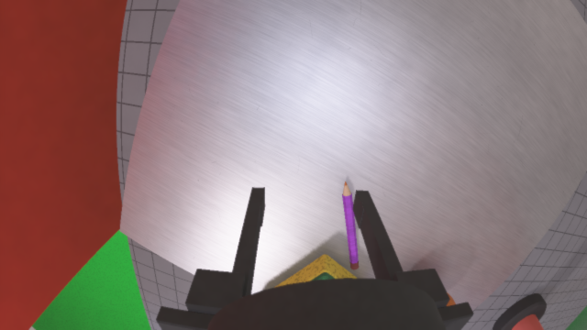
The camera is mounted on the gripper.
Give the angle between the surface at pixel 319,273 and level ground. about 88 degrees
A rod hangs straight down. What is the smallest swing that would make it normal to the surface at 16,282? about 90 degrees
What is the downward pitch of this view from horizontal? about 68 degrees
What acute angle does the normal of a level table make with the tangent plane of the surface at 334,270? about 1 degree
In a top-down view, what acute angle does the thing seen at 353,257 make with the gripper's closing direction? about 76 degrees
